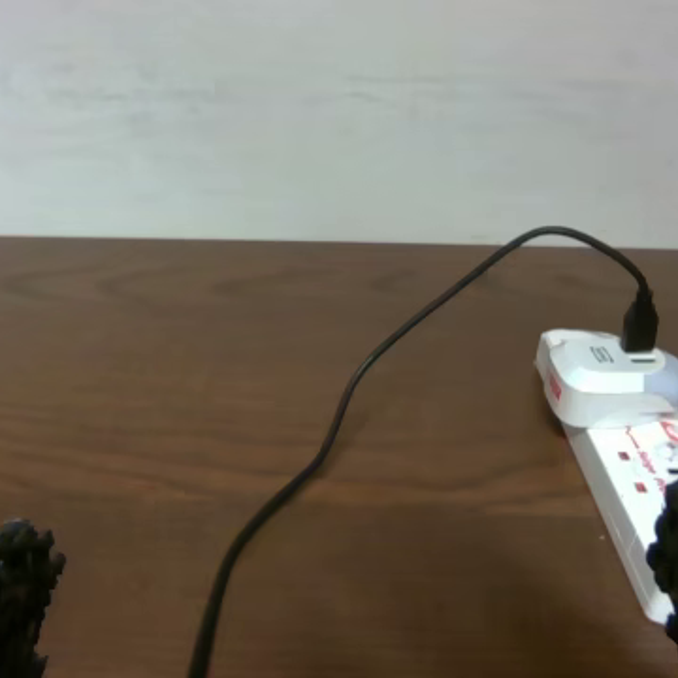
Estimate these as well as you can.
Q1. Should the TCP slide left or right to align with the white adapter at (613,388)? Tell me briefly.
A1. Should be right.

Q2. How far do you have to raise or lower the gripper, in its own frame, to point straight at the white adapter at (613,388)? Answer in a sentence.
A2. You'd move 8.6 cm down.

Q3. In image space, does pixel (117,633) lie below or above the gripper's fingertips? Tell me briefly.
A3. Pixel (117,633) appears below the gripper's fingertips in the photo.

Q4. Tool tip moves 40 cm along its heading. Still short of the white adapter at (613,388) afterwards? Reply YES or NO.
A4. NO

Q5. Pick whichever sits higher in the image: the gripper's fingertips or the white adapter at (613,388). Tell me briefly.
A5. The white adapter at (613,388) is higher in the image.

